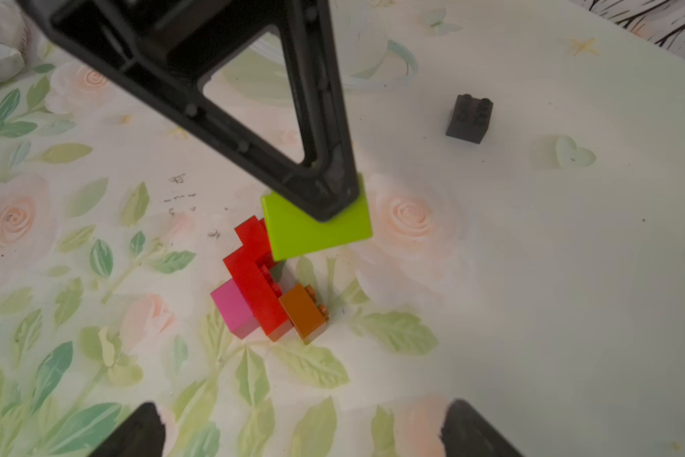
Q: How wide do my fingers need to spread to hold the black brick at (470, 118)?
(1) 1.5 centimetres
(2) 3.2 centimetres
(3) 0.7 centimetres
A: (2) 3.2 centimetres
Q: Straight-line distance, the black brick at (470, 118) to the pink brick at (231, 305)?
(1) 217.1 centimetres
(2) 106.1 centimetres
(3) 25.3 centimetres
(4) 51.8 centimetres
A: (3) 25.3 centimetres
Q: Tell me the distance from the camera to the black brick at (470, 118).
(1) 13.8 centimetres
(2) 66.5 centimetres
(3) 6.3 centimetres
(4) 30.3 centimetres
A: (4) 30.3 centimetres
